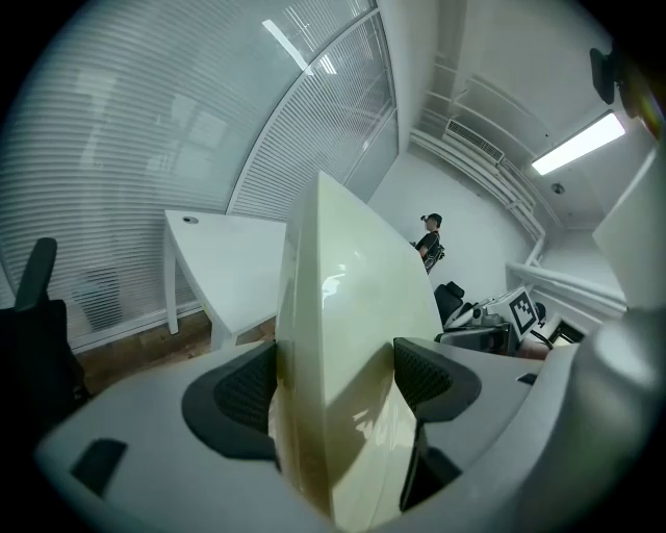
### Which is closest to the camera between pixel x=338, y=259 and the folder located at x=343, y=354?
The folder located at x=343, y=354

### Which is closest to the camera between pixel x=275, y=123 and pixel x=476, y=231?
Pixel x=275, y=123

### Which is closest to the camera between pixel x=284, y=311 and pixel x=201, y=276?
Pixel x=284, y=311

